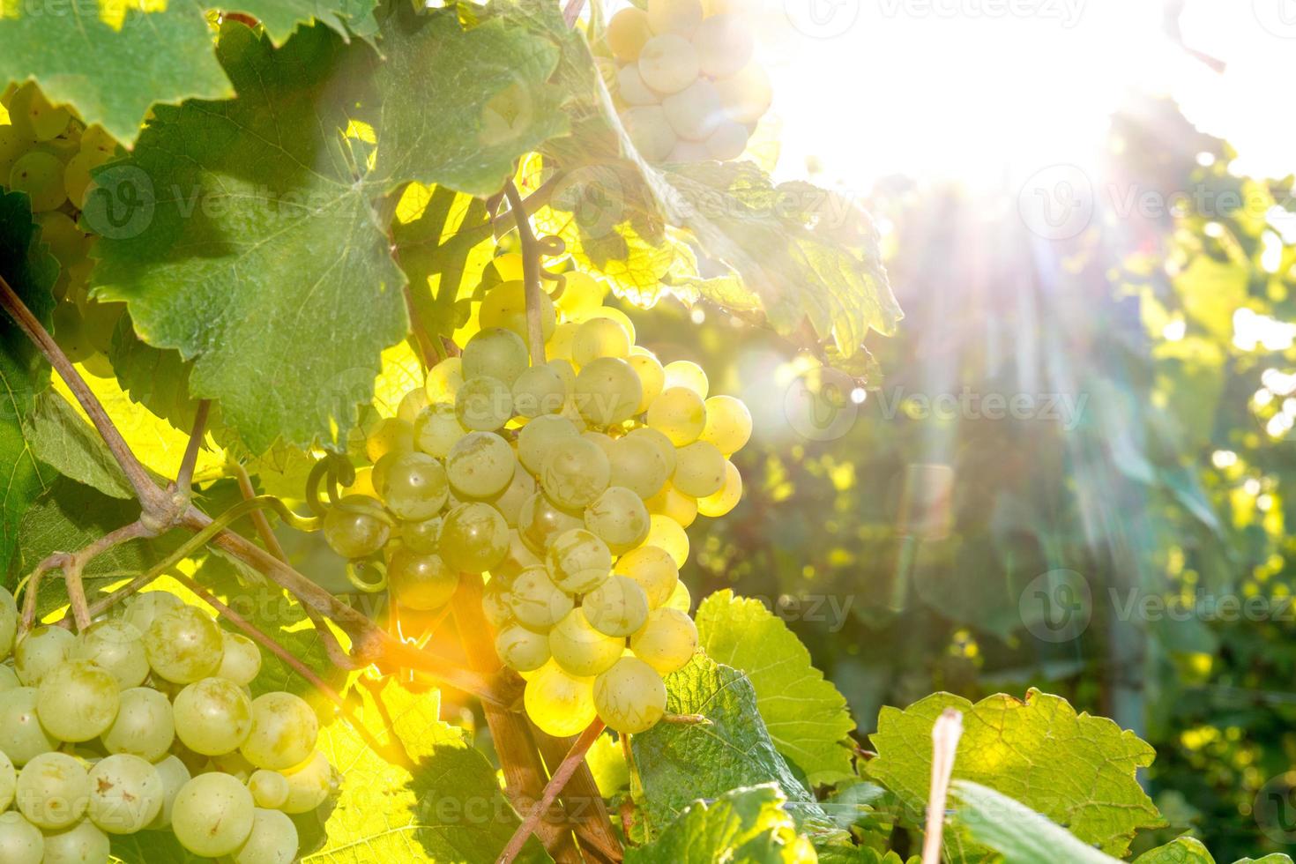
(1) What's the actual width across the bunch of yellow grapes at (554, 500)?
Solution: 91 mm
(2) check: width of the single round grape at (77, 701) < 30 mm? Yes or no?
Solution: Yes
